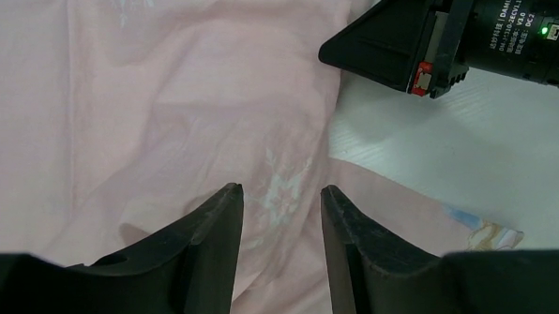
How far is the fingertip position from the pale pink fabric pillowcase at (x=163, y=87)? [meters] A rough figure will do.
0.18 meters

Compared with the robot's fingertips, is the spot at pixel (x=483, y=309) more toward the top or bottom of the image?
bottom

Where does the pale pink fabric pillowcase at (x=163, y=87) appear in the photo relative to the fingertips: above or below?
above

